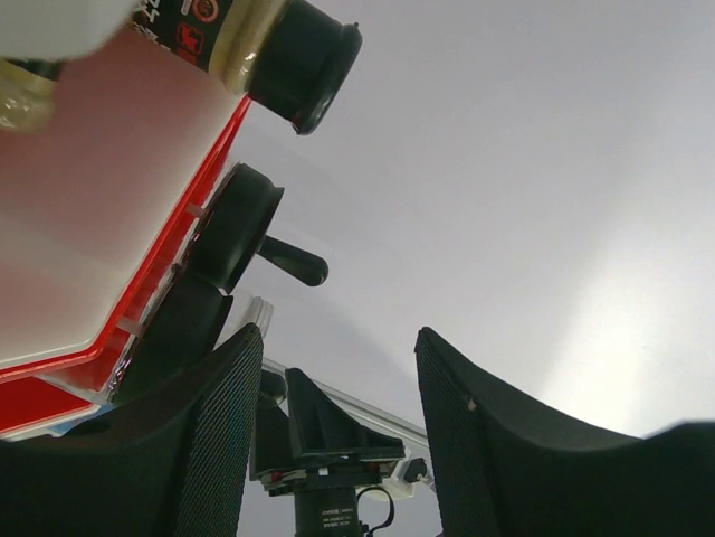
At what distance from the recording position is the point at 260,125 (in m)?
0.47

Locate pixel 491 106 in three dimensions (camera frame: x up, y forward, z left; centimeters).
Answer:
(13.1, 39.1, -10.8)

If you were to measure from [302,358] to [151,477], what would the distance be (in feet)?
2.76

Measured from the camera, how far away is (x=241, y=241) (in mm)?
212

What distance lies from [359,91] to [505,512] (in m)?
0.39

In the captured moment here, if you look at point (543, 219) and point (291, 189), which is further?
point (291, 189)

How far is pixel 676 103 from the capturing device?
35.2 centimetres

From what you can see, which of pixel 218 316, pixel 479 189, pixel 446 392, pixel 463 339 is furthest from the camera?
pixel 463 339

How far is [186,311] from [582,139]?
348 millimetres

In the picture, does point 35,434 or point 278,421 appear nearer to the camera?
point 35,434

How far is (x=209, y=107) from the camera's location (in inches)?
6.44

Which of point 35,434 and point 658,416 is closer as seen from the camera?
point 35,434

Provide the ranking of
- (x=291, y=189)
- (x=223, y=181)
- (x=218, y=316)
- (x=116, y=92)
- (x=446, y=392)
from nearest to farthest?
(x=446, y=392) < (x=116, y=92) < (x=218, y=316) < (x=223, y=181) < (x=291, y=189)

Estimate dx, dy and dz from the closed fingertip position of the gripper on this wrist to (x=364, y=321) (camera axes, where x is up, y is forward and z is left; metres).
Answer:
(-0.059, 0.572, -0.015)

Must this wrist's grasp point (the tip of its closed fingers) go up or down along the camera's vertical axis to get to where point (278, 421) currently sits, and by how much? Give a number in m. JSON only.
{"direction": "down", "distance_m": 0.132}

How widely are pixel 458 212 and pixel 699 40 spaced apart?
0.767 feet

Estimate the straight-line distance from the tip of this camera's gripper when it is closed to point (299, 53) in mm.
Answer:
90

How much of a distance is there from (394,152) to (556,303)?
0.909ft

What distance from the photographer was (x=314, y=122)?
0.17m

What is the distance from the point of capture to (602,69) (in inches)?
13.64

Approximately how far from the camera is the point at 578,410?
769mm

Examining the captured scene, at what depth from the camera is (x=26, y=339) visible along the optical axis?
0.12 metres

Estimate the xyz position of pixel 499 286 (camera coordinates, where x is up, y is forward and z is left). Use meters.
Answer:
(-0.022, 0.573, -0.168)

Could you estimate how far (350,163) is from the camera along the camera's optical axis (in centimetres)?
47.9

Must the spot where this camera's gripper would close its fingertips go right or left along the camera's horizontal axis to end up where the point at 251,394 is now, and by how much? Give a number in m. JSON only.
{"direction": "left", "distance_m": 0.024}

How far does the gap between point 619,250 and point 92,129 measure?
0.48 meters

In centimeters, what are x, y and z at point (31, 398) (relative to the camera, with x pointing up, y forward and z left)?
(-5.6, 20.0, 13.9)
